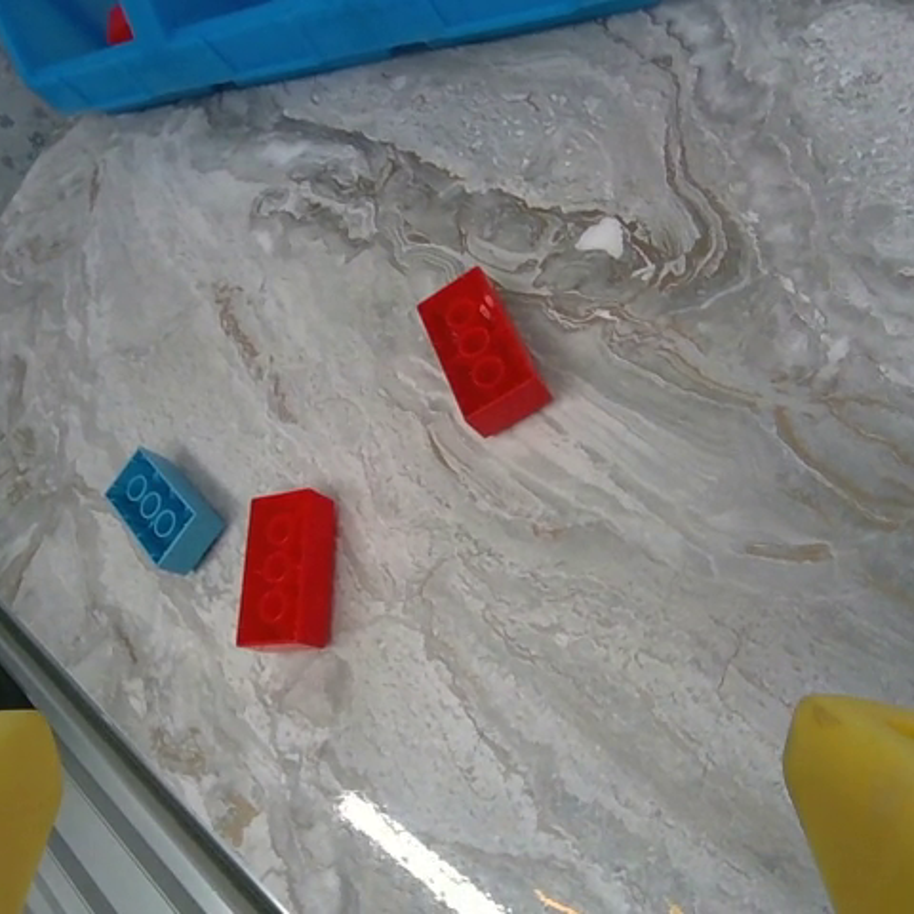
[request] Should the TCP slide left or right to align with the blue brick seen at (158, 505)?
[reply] Left, judging by the image.
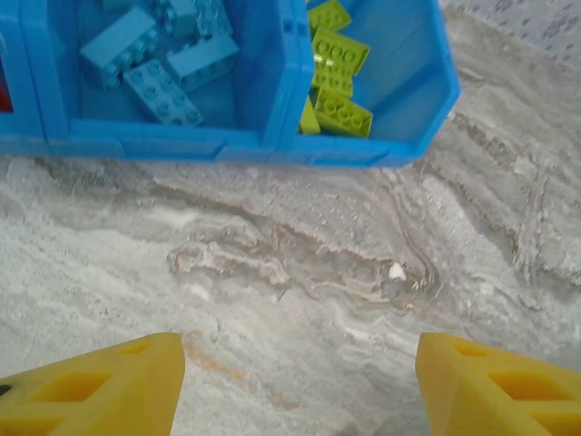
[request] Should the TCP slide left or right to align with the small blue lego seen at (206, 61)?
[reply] Left, judging by the image.
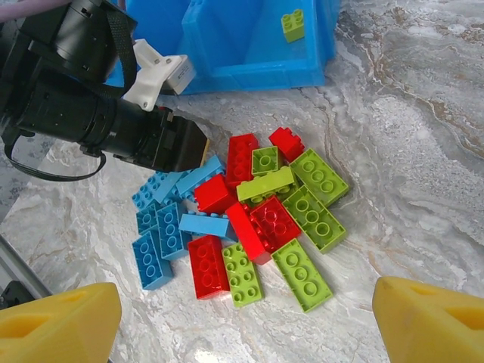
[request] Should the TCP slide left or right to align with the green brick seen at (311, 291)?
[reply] Right, judging by the image.
